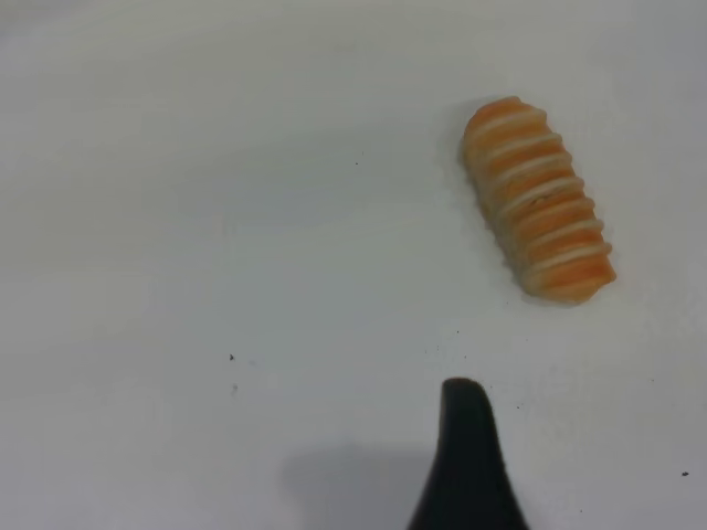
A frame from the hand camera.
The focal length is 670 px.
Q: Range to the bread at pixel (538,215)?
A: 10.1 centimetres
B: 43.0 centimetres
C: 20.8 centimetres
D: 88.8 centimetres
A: B
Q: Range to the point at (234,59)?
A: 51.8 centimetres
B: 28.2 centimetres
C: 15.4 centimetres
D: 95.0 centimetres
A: A
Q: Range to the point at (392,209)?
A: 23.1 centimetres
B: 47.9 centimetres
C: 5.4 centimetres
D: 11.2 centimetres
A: B
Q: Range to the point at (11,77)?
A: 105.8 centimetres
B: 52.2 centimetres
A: B
